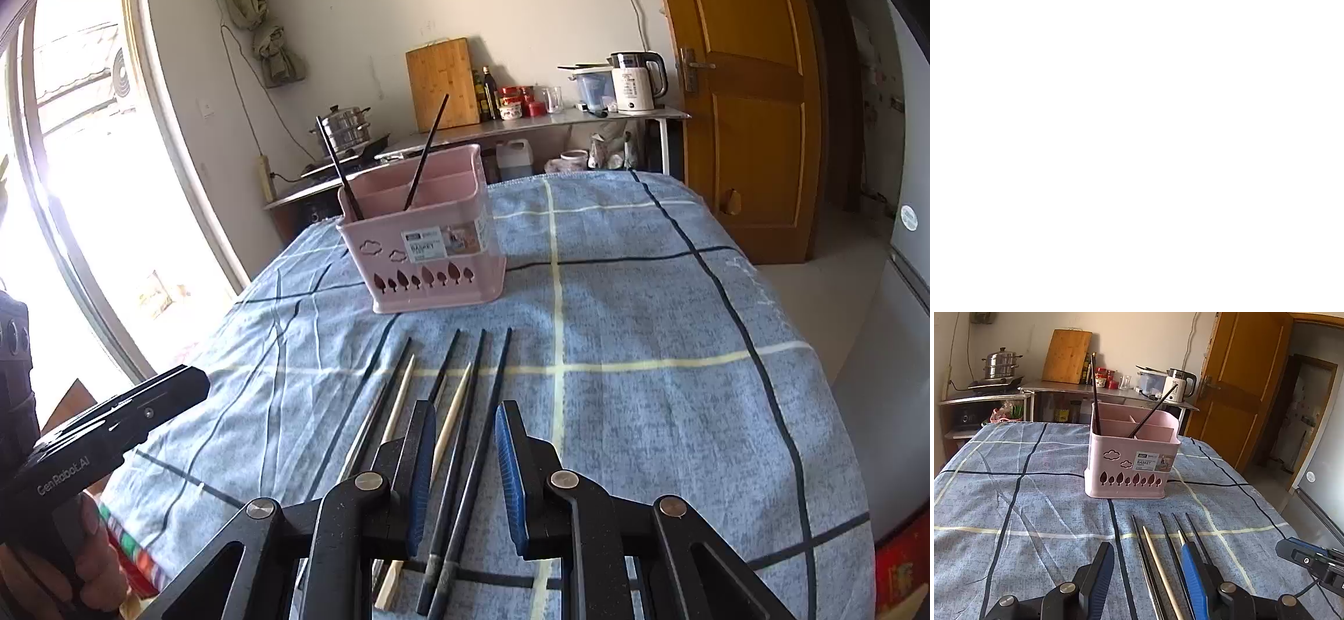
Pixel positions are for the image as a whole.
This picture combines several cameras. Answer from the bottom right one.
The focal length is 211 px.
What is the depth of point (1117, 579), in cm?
22.9
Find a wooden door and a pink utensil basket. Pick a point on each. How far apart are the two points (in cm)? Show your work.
Wooden door: at (1240, 373), depth ≈ 136.5 cm
Pink utensil basket: at (1131, 462), depth ≈ 33.3 cm
Gap in the image plane ≈ 117.7 cm
Depth gap = 136.5 - 33.3 = 103.2 cm
Total distance = sqrt(gap in the image plane^2 + depth gap^2) = sqrt(117.7^2 + 103.2^2) = 156.5 cm
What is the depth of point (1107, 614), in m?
0.19
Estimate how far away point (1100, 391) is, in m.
1.26
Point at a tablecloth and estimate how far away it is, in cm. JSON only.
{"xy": [997, 527], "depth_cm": 23.3}
